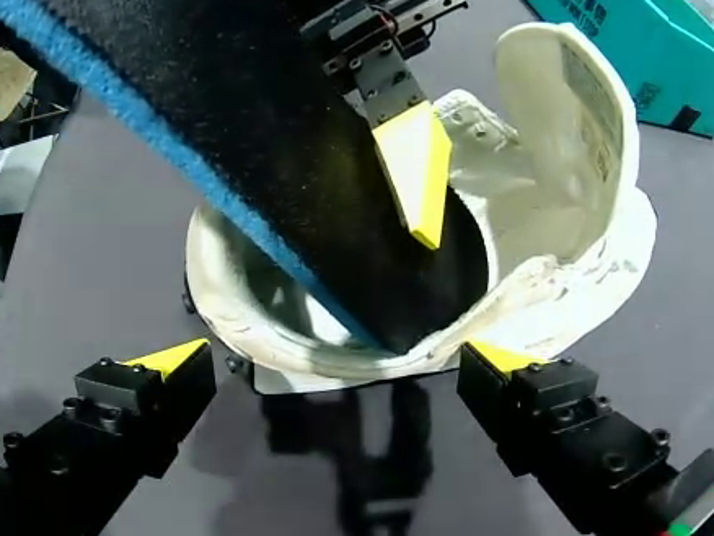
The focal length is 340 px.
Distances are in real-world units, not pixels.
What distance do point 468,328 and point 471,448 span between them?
0.389ft

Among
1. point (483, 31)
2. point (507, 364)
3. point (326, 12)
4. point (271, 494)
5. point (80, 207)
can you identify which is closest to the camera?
point (507, 364)

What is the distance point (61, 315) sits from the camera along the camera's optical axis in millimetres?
192

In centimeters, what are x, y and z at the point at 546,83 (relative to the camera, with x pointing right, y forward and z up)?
(7.0, 9.7, 6.3)

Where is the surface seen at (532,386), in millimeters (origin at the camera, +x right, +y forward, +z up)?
(39, 67, -27)

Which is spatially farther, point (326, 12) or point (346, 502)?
point (346, 502)

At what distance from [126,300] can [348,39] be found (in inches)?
8.36

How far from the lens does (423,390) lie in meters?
0.192

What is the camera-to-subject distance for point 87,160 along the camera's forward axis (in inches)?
9.48

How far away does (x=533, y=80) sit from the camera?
0.333 ft

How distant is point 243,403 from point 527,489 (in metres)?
0.185

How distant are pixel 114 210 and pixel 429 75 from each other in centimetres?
30.3

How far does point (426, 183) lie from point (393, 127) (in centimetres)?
2.1

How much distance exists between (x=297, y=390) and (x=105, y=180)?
0.773 feet

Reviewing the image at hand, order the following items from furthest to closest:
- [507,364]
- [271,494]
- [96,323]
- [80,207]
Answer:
[80,207] > [96,323] > [271,494] > [507,364]

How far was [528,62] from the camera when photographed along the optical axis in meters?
0.096

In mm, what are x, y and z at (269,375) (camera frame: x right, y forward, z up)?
(-50, 191, -64)

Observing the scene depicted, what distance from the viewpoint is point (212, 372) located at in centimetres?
11.7

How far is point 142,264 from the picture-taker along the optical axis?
8.29 inches

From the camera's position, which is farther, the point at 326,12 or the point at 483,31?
the point at 483,31

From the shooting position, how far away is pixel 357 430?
0.598 ft

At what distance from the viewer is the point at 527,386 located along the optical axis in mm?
68

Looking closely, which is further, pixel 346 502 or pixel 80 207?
pixel 80 207
